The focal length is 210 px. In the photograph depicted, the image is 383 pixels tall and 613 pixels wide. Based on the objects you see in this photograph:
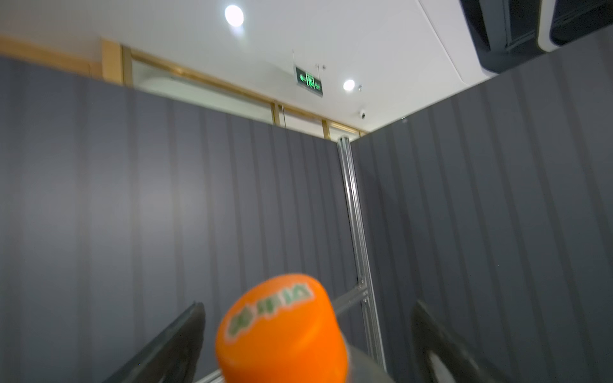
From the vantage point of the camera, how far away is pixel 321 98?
7.648 ft

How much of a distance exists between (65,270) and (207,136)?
27.9 cm

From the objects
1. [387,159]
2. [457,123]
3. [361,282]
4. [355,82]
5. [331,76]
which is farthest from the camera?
[355,82]

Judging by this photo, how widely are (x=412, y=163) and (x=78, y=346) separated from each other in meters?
0.731

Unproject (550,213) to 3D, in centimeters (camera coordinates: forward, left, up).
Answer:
(43.0, -48.8, -4.1)

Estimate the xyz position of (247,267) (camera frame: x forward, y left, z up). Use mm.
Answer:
(455, 124, -151)

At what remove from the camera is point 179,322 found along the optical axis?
0.080m

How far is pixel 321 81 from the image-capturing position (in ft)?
6.863

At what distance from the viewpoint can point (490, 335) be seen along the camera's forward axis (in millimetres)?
503

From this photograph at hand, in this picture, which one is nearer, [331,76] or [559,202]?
[559,202]

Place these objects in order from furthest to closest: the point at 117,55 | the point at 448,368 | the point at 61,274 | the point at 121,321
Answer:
the point at 117,55 > the point at 121,321 > the point at 61,274 > the point at 448,368

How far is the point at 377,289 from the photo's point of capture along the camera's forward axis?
70.9 centimetres

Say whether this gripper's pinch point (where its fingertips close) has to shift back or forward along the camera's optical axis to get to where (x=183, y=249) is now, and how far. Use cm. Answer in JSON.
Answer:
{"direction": "forward", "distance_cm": 28.4}

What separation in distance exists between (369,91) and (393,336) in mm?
2299

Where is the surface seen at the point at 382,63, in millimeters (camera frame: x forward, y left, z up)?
(2044, -723, 1133)

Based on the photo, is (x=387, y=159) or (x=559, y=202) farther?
(x=387, y=159)

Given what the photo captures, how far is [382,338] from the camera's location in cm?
70.0

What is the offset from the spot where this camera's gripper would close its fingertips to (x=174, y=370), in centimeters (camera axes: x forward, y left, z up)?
(-1.5, 4.8, -1.0)

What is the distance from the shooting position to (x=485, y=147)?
49.7 cm

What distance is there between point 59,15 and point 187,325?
1891 millimetres

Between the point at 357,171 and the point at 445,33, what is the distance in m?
1.989

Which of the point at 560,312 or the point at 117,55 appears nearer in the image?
the point at 560,312

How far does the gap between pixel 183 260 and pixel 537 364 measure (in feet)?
2.422

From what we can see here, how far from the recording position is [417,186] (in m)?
0.606

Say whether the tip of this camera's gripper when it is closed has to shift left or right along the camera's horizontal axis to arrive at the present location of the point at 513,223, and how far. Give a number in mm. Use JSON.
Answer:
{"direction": "right", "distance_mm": 452}

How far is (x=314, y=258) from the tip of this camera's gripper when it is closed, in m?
0.512

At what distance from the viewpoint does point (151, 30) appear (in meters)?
1.320
